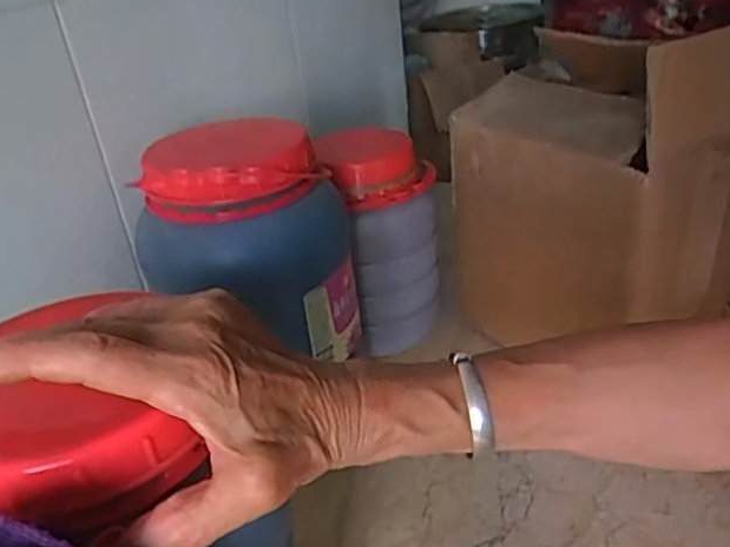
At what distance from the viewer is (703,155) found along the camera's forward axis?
56.1 cm

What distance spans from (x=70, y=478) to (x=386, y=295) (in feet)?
1.532

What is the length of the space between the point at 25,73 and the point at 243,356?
1.184 ft

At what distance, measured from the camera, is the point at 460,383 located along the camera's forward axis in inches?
12.31

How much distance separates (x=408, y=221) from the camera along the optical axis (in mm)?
684

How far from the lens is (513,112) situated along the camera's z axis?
67.2cm

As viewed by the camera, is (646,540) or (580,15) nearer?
(646,540)

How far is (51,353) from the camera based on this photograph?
0.241 meters

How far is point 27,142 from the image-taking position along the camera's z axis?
53.3 centimetres

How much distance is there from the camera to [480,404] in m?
0.310

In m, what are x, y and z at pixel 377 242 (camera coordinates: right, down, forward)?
(0.013, -0.029, 0.675)

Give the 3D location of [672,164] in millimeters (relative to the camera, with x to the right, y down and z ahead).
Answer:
(237, -83, 543)

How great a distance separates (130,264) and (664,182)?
43.7cm

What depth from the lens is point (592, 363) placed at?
0.313 metres

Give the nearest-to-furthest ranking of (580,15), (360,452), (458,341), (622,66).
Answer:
(360,452) → (622,66) → (458,341) → (580,15)

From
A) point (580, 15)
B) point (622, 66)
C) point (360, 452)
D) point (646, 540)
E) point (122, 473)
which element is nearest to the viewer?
point (122, 473)

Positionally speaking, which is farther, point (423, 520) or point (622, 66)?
point (622, 66)

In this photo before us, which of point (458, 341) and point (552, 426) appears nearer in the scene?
point (552, 426)

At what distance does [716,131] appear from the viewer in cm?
55.8

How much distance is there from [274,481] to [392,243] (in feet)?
1.441

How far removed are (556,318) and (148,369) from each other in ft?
1.597

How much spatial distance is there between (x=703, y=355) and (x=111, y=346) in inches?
9.83

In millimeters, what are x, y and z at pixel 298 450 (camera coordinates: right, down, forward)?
(-26, 70, 271)
